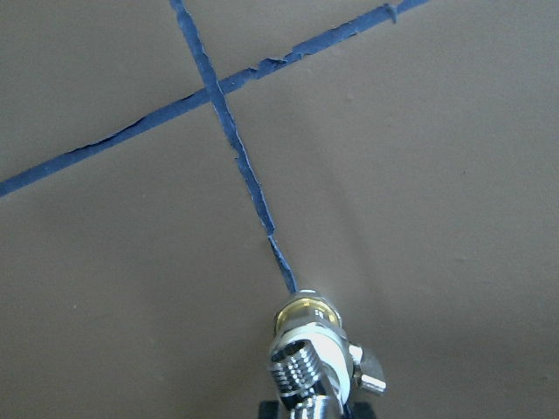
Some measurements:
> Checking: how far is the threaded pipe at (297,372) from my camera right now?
16.4 centimeters.
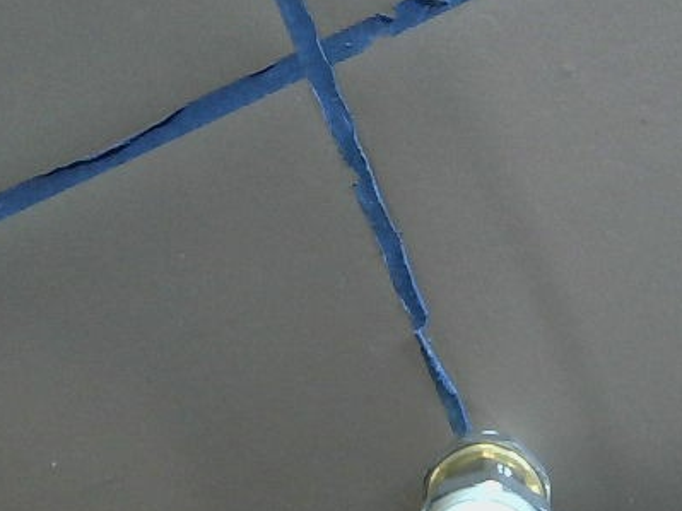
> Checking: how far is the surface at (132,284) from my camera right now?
31.2 centimeters.
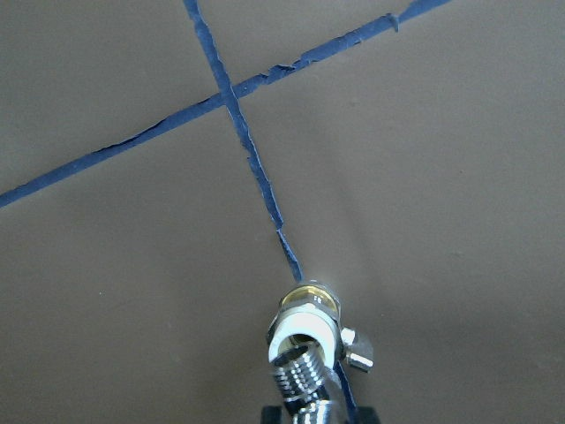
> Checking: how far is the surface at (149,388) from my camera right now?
32.5 centimeters.
